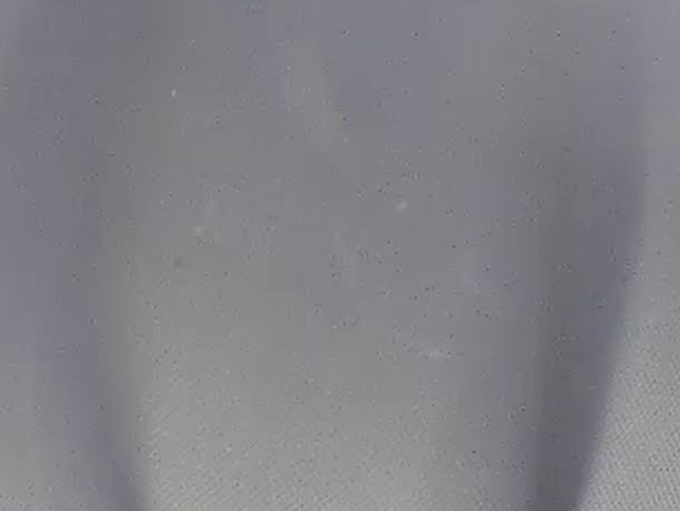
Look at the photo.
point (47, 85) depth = 9.0 cm
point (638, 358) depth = 7.9 cm
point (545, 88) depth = 8.4 cm
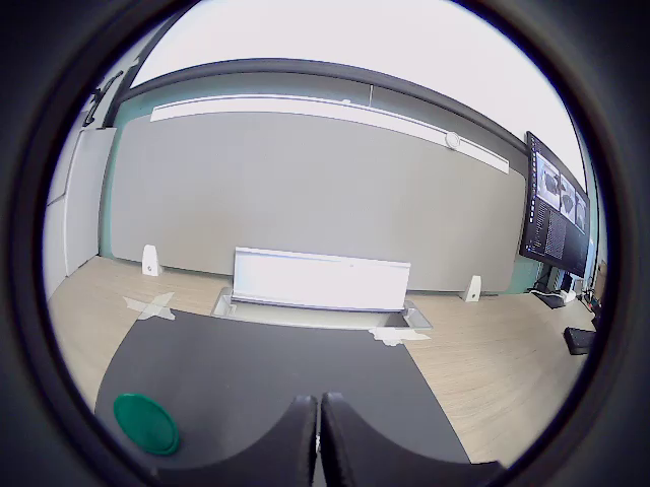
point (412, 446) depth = 18.5 cm
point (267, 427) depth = 20.1 cm
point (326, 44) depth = 38.4 cm
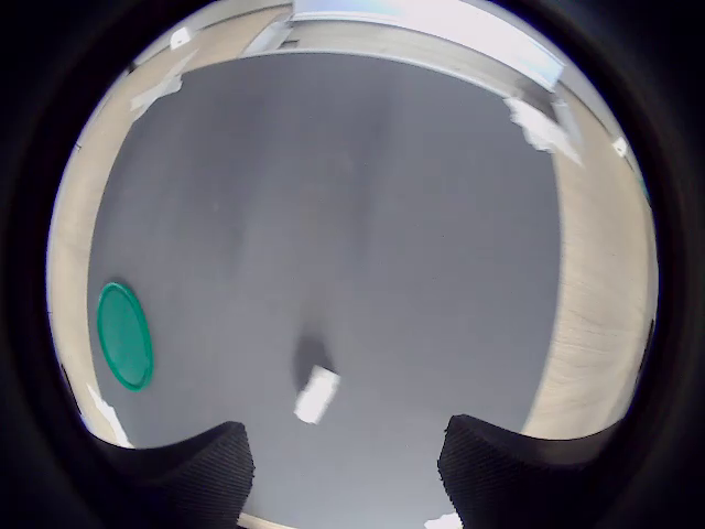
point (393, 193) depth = 16.6 cm
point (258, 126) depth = 16.7 cm
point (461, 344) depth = 16.1 cm
